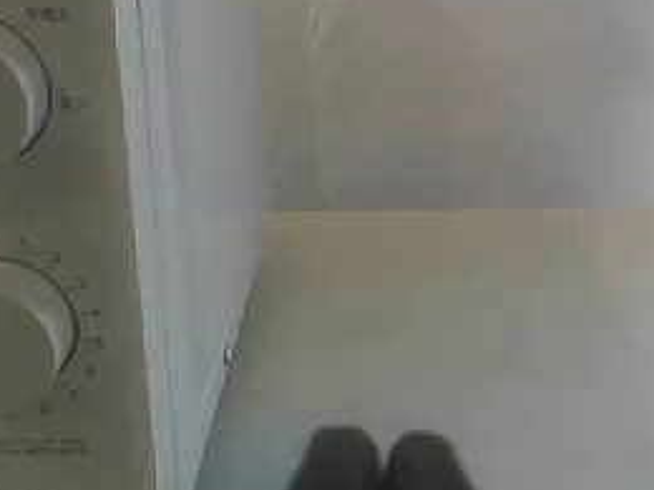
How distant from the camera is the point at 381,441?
44.1 centimetres

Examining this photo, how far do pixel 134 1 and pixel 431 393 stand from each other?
0.706ft

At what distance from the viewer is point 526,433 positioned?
17.33 inches

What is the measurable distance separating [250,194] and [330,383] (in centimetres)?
10.6

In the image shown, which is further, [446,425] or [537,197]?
[537,197]

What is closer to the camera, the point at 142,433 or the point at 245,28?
the point at 142,433

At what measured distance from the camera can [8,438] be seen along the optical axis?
340 mm

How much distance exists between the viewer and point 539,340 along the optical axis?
19.98 inches

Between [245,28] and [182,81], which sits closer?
[182,81]

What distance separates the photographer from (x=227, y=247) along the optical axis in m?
0.47

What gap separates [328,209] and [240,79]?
0.16 metres

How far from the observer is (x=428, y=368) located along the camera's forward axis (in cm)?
48.9

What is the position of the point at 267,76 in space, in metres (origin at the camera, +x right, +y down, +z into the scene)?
(-0.031, -0.088, 0.641)

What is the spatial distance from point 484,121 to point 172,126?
12.06 inches

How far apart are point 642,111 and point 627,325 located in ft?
0.51

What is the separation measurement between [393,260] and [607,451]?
187 mm

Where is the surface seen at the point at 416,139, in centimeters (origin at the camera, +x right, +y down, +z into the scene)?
(4.7, -5.6, 64.8)

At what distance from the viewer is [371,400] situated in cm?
46.8

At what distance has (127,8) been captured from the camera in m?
0.30

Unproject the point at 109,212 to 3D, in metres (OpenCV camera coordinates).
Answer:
(-0.054, -0.008, 0.313)

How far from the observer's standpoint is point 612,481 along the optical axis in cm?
41.1
